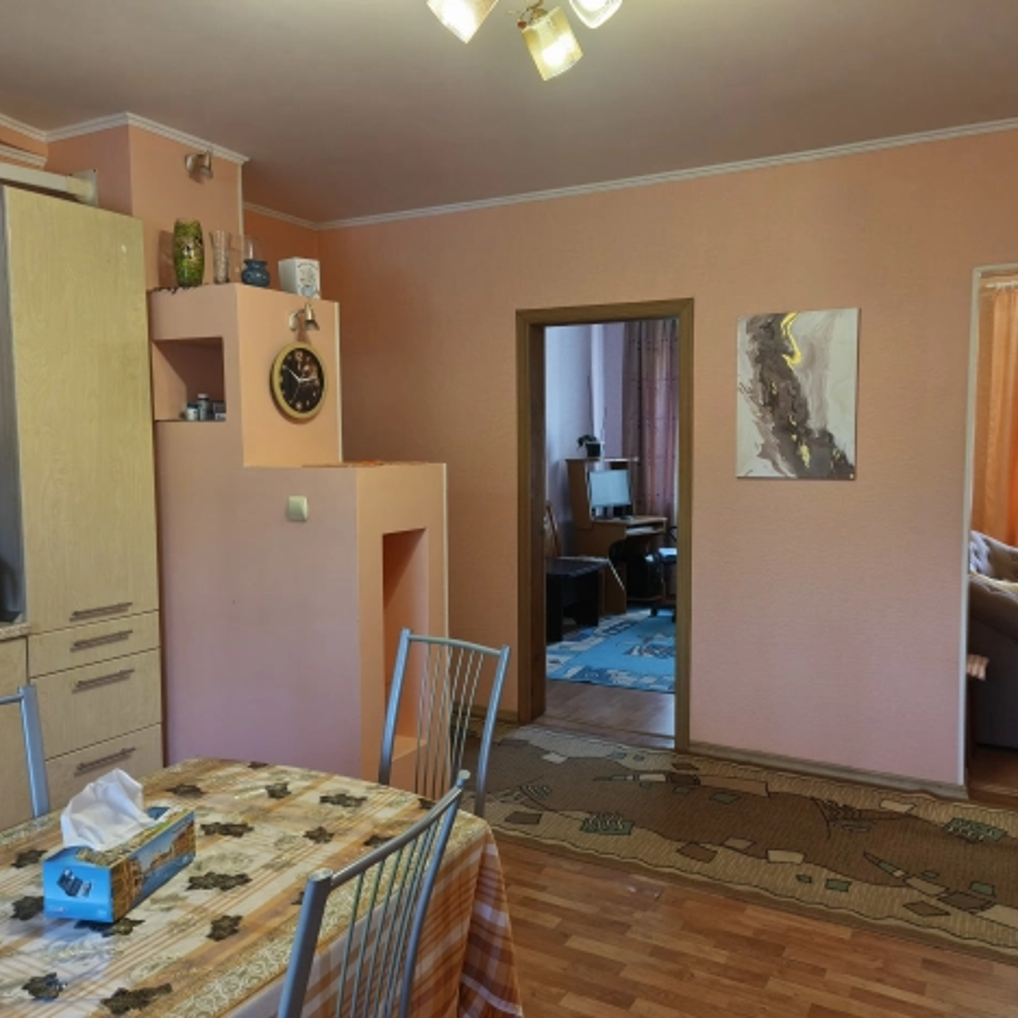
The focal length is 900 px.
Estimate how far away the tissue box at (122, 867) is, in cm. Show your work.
Edge pixels: (43, 906), (195, 837)
Actual size ≈ 26.8 cm
Size in pixels = sqrt((195 - 43)^2 + (906 - 837)^2) = 167 px
Distance from the camera = focal length * actual size / size in pixels = 900 * 26.8 / 167 = 144.4 cm
